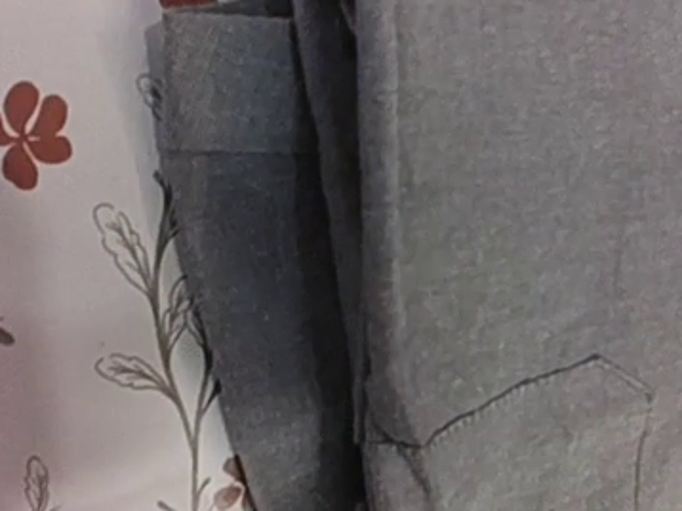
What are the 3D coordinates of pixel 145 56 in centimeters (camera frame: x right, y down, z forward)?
(-3.6, -3.6, 11.1)

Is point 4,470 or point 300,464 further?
point 300,464

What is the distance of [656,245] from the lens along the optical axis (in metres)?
0.14

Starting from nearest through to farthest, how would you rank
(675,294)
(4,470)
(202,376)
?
1. (4,470)
2. (202,376)
3. (675,294)

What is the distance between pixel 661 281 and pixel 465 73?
79mm

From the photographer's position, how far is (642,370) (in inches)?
5.81

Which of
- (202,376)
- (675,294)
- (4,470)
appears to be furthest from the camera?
(675,294)

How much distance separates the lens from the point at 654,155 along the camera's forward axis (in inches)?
5.52

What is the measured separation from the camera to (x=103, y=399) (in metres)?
0.11

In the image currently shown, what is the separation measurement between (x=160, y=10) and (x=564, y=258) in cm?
9.5

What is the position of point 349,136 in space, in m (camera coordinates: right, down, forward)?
(0.001, -0.021, 0.115)

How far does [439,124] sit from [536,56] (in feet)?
0.09

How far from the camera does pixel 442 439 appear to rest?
0.12 meters

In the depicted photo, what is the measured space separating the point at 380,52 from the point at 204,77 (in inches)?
1.19

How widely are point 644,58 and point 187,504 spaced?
0.14 m

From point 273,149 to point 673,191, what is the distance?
0.325 feet

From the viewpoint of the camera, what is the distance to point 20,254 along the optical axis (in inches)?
4.00

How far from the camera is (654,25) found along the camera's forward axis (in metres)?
0.13

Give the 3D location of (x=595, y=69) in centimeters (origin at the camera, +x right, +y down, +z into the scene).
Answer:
(5.4, -3.9, 12.6)

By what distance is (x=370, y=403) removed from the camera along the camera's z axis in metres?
0.11

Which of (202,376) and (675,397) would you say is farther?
(675,397)

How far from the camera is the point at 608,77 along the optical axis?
0.422 ft
